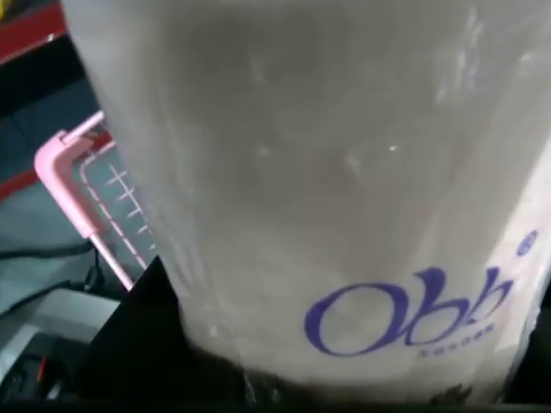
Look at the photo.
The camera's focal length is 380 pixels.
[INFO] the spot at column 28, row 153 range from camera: 91.0cm
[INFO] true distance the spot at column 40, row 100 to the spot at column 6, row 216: 30.3cm
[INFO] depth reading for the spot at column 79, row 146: 32.8cm
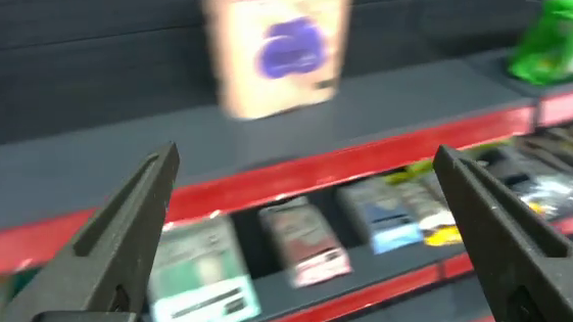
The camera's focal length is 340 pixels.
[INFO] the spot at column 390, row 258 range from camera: 73.9cm
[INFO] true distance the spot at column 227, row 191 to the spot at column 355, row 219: 50.1cm
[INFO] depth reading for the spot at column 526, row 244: 8.4cm
